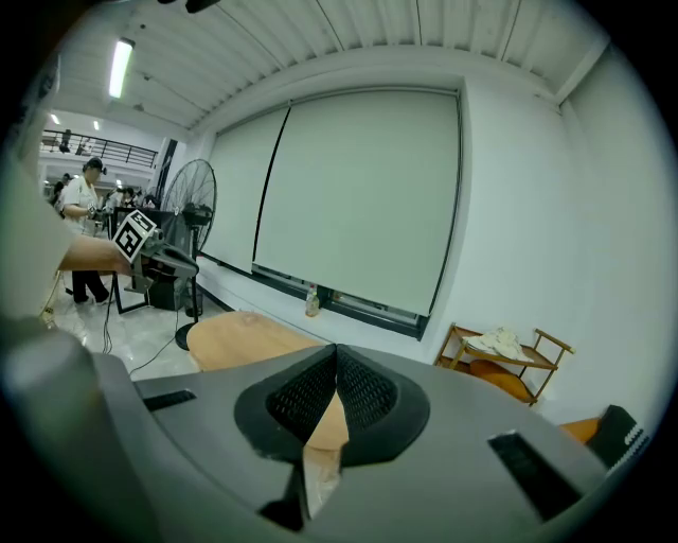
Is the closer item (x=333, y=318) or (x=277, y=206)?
(x=333, y=318)

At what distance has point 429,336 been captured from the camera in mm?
953

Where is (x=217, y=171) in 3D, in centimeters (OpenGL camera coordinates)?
(-187.8, 148.2, -187.9)

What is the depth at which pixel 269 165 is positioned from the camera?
1.479 m

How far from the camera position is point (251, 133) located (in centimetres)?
159.2

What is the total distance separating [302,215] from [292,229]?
6.14 inches

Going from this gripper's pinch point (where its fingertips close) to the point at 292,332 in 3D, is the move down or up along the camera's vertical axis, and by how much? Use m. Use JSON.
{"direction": "down", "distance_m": 0.329}

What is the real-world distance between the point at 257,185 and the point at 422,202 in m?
1.652

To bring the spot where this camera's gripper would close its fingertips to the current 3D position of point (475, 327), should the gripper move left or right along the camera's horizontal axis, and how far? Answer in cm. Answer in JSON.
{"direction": "right", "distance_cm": 82.1}

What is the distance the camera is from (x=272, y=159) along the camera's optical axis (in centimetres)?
146.6

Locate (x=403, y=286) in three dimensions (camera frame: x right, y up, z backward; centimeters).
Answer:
(46.2, -14.1, -111.2)

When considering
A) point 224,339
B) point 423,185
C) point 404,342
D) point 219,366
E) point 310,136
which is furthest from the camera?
point 310,136

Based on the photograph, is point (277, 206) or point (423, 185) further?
point (277, 206)

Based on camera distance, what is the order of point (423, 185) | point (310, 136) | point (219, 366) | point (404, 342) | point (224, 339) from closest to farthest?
point (219, 366) < point (224, 339) < point (423, 185) < point (404, 342) < point (310, 136)

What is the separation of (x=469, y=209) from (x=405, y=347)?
1007 mm

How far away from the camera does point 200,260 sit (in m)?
2.106

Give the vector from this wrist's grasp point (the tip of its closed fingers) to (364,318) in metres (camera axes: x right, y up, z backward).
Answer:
(0.231, -0.400, -1.256)

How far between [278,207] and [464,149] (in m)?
1.658

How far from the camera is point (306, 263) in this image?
1384 millimetres

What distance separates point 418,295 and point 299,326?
915 mm

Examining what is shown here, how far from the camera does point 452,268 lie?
864mm

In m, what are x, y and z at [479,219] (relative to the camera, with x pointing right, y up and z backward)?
(0.802, 0.278, -0.722)

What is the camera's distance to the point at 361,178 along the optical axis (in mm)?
1155

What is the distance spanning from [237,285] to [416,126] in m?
2.277

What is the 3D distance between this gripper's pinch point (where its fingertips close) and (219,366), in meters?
0.705

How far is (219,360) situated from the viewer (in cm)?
52.4

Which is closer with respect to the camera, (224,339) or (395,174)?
(224,339)
